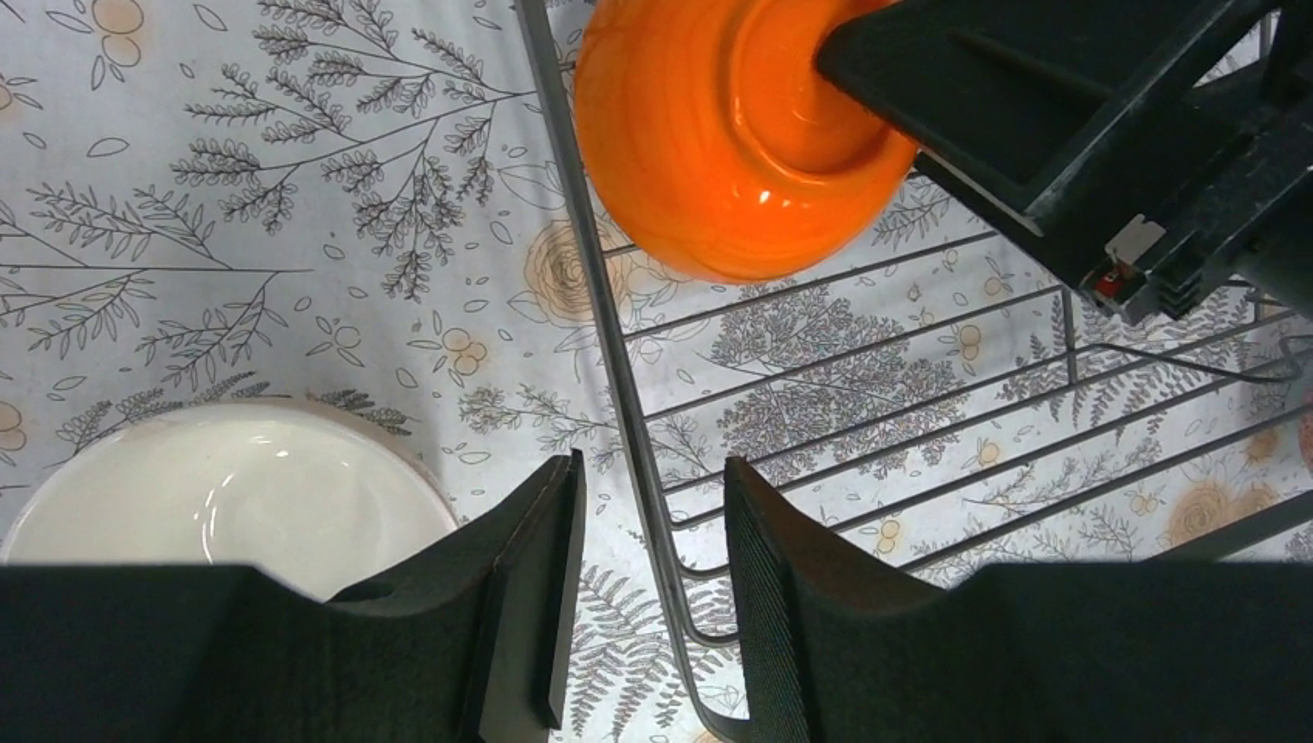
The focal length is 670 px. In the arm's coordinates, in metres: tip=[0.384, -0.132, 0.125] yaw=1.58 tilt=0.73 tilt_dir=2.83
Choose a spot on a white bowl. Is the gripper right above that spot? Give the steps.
White bowl: pixel (257, 483)
Going straight down, the gripper lands at: (572, 374)
Error right in the picture: about -0.112 m
Error up in the picture: about -0.034 m
Picture right, in the arm's axes = (cos(yaw), sin(yaw)) = (cos(1.58), sin(1.58)) = (-0.009, 1.000)
Picture up, in the arm's axes = (-sin(yaw), cos(yaw)) = (-1.000, -0.009)
Move = error right * picture right + error up * picture up = -0.112 * (-0.009, 1.000) + (-0.034) * (-1.000, -0.009) = (0.035, -0.112) m
Target = tip + move = (0.384, -0.132) + (0.035, -0.112) = (0.419, -0.244) m
Length of the move = sqrt(0.035^2 + (-0.112)^2) = 0.117 m
Lined up (within 0.02 m)? 0.117 >= 0.02, so no
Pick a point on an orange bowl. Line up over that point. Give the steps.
Orange bowl: pixel (745, 166)
Going straight down, the gripper lands at: (572, 374)
Error right in the picture: about 0.034 m
Error up in the picture: about 0.069 m
Picture right, in the arm's axes = (cos(yaw), sin(yaw)) = (cos(1.58), sin(1.58)) = (-0.009, 1.000)
Picture up, in the arm's axes = (-sin(yaw), cos(yaw)) = (-1.000, -0.009)
Move = error right * picture right + error up * picture up = 0.034 * (-0.009, 1.000) + 0.069 * (-1.000, -0.009) = (-0.069, 0.033) m
Target = tip + move = (0.384, -0.132) + (-0.069, 0.033) = (0.315, -0.099) m
Length of the move = sqrt((-0.069)^2 + 0.033^2) = 0.076 m
Lined up already (within 0.02 m)? 0.076 >= 0.02, so no
